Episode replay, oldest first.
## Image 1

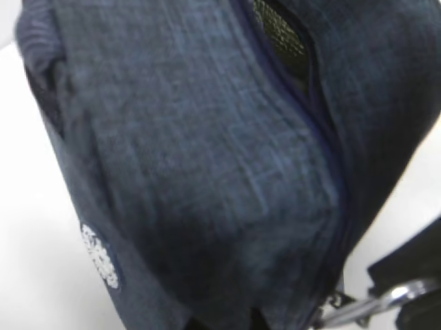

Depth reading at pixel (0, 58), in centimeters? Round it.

About 41cm

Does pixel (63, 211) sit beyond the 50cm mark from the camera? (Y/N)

N

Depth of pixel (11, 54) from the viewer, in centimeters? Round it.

About 42cm

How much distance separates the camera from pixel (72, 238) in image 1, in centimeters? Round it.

About 28cm

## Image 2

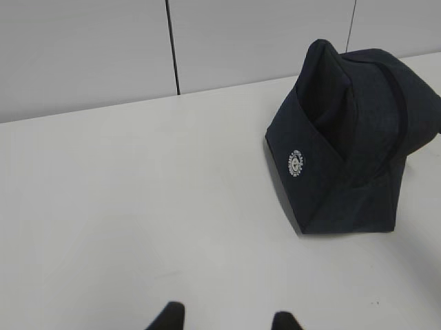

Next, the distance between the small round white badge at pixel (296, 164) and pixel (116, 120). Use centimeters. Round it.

About 36cm

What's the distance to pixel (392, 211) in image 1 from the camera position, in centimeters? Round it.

About 27cm

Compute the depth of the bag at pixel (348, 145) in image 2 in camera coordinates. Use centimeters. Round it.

About 36cm

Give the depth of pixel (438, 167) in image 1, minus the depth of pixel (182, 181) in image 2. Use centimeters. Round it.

-22cm

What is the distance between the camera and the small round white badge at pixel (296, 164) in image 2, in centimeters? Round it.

About 44cm

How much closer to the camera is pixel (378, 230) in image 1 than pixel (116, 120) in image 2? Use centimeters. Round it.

37cm

